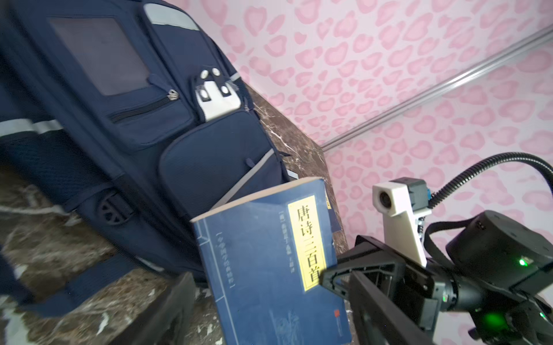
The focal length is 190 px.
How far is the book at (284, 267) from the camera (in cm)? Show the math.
True span ≈ 13.4 cm
Edge pixels: (208, 281), (336, 259)
Apparent span = √((336 − 208)² + (281 − 259)²) = 130 px
Distance from the camera = focal length × true span / apparent span = 190 × 13.4 / 130 = 19.6 cm
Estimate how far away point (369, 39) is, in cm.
56.7
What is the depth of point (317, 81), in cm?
66.9
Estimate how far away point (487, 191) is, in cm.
61.8
